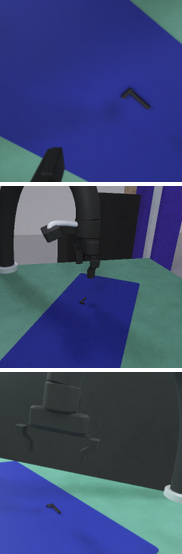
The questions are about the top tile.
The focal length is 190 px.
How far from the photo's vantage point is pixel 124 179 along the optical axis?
0.926ft

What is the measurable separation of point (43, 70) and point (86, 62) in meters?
0.051

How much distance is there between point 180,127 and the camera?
23.8 centimetres

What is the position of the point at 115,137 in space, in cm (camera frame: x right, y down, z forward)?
(3.4, 6.4, 25.4)

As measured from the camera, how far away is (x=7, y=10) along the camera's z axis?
0.674 ft

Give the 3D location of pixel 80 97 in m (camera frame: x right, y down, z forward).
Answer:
(-0.012, 0.008, 0.236)

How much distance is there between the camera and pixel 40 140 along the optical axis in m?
0.268

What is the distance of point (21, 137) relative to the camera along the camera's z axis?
268 mm

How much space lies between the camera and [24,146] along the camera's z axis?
274 millimetres

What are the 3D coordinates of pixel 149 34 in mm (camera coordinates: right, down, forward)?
(64, -61, 199)

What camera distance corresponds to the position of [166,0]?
0.609ft

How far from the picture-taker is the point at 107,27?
20.1 cm

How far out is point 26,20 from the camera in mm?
207
